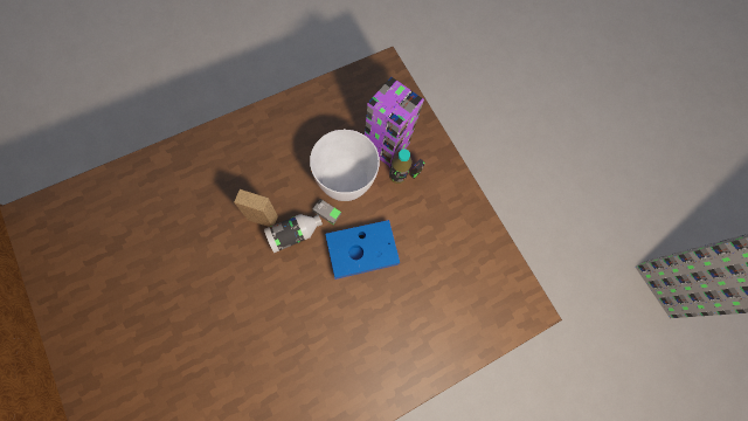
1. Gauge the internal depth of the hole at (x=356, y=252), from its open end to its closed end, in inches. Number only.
1.4
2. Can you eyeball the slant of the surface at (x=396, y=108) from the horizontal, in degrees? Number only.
0
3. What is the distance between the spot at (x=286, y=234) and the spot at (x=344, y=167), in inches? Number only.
10.7
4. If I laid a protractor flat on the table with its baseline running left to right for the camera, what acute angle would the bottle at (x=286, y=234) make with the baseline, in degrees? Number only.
25
